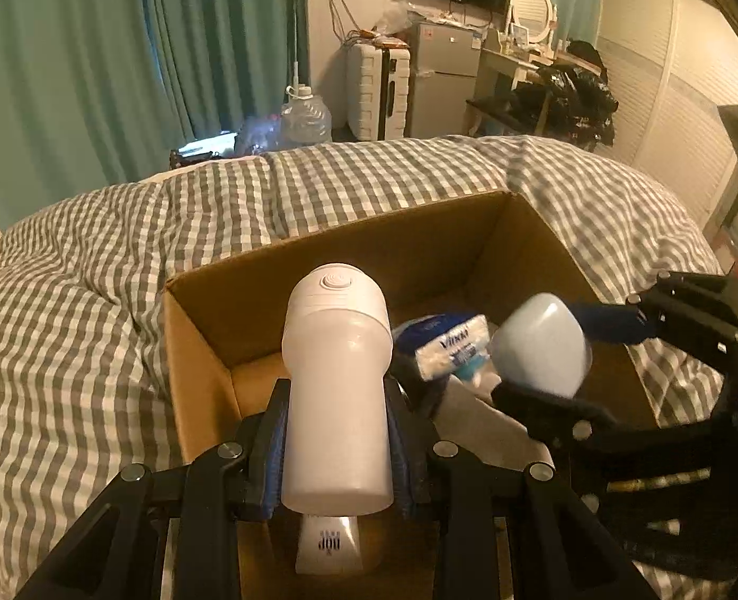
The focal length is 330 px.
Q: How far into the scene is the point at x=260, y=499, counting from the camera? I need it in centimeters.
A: 6.1 cm
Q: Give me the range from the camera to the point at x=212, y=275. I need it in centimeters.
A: 14.5 cm
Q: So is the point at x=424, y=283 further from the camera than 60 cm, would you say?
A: no
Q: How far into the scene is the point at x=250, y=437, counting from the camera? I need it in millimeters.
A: 82 mm
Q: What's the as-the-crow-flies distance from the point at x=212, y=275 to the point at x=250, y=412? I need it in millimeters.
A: 110 mm
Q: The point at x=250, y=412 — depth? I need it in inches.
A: 8.1 in
